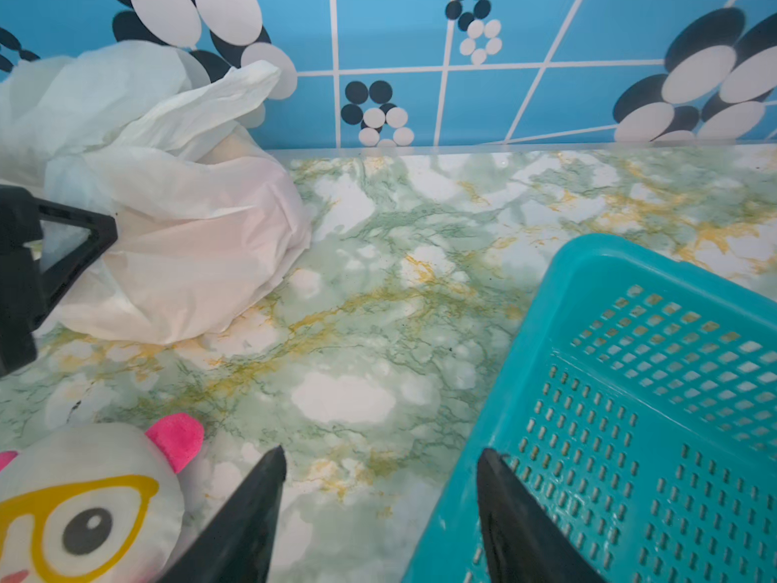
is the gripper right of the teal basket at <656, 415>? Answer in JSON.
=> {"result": false}
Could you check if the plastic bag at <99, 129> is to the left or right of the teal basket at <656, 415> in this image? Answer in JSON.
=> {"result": "left"}
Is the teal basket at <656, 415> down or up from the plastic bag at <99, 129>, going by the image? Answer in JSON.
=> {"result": "down"}
